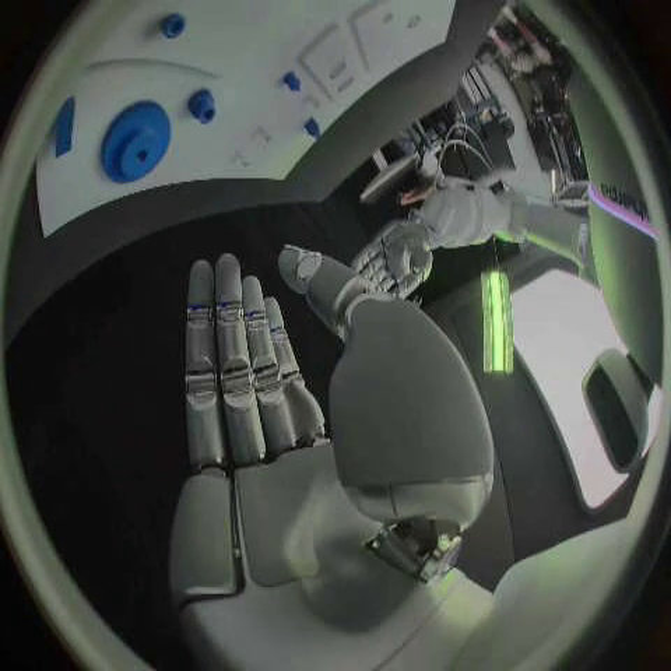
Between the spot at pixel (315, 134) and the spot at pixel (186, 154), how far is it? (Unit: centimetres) 19.8 cm
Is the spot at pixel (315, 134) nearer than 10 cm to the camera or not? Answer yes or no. No
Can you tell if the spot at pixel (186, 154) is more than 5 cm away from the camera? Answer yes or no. Yes
